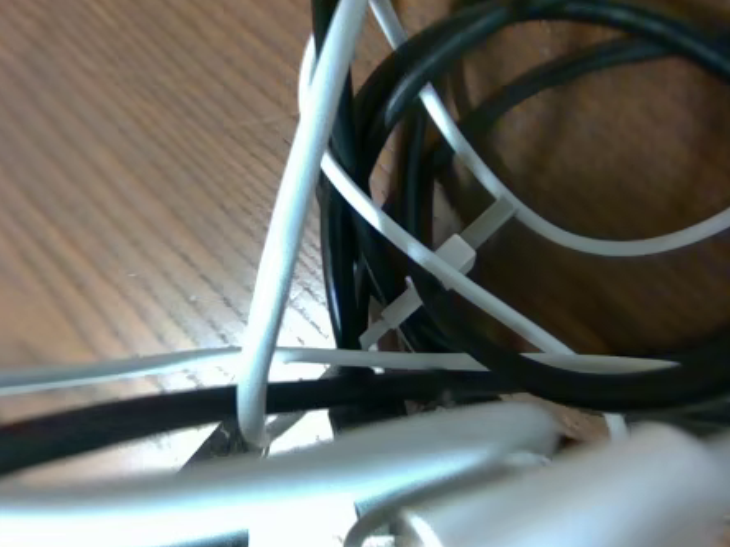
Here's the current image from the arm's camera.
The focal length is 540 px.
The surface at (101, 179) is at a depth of 0.139 m.
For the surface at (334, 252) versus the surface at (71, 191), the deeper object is the surface at (71, 191).
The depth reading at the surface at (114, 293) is 0.144 m.
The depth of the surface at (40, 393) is 0.156 m.
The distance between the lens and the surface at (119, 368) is 0.148 m.
